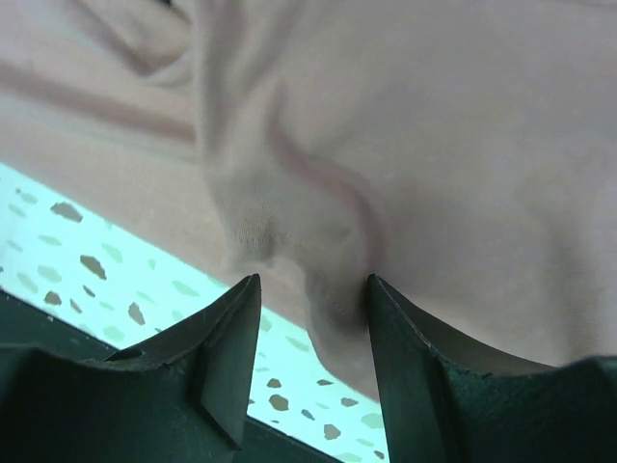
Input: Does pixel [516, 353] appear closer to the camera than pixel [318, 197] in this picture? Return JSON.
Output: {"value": false}
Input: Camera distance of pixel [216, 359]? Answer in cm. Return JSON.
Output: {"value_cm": 8.4}
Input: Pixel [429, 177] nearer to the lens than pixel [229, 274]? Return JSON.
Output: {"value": true}
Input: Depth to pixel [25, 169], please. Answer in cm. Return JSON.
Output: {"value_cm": 20.0}
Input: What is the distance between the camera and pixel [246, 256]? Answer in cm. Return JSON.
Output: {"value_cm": 16.3}
